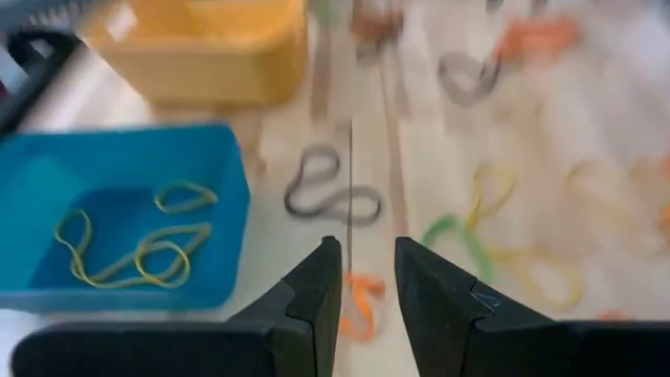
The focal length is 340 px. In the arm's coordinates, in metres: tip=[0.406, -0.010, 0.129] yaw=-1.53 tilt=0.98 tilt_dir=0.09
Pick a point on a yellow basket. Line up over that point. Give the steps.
Yellow basket: pixel (207, 51)
Going straight down, the gripper lands at: (370, 345)
Gap right in the picture ≈ -0.127 m
Gap up in the picture ≈ 0.217 m
Picture right, in the arm's axes = (cos(yaw), sin(yaw)) = (cos(-1.53), sin(-1.53)) = (0.041, -0.999)
Picture up, in the arm's axes = (-sin(yaw), cos(yaw)) = (0.999, 0.041)
Move = gap right * picture right + gap up * picture up = -0.127 * (0.041, -0.999) + 0.217 * (0.999, 0.041) = (0.212, 0.136) m
Goal = tip + move = (0.406, -0.010) + (0.212, 0.136) = (0.618, 0.126) m
Distance to move = sqrt(0.212^2 + 0.136^2) = 0.252 m
Lined up already (within 0.02 m)? 0.252 >= 0.02, so no
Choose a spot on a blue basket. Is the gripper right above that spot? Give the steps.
Blue basket: pixel (96, 172)
Going straight down, the gripper lands at: (370, 345)
Gap right in the picture ≈ -0.228 m
Gap up in the picture ≈ 0.134 m
Picture right, in the arm's axes = (cos(yaw), sin(yaw)) = (cos(-1.53), sin(-1.53)) = (0.041, -0.999)
Picture up, in the arm's axes = (-sin(yaw), cos(yaw)) = (0.999, 0.041)
Move = gap right * picture right + gap up * picture up = -0.228 * (0.041, -0.999) + 0.134 * (0.999, 0.041) = (0.125, 0.233) m
Goal = tip + move = (0.406, -0.010) + (0.125, 0.233) = (0.531, 0.223) m
Distance to move = sqrt(0.125^2 + 0.233^2) = 0.264 m
Lined up (within 0.02 m)? 0.264 >= 0.02, so no
